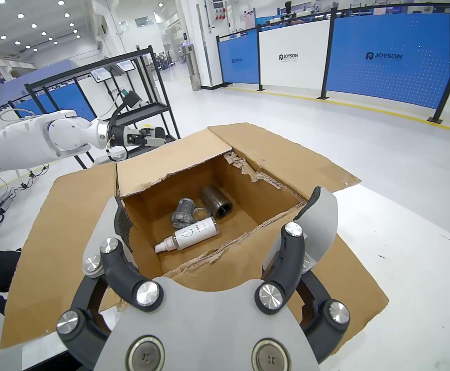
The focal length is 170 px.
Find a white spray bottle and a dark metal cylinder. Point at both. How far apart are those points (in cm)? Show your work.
White spray bottle: at (192, 234), depth ≈ 33.9 cm
Dark metal cylinder: at (216, 204), depth ≈ 37.4 cm
Difference across the image ≈ 7.4 cm
Depth difference = 37.4 - 33.9 = 3.5 cm
Straight-line distance = √(difference across the image² + depth difference²) = √(7.4² + 3.5²) = 8.2 cm
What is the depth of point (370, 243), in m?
0.291
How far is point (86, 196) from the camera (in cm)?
27.6
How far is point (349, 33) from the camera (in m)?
1.940
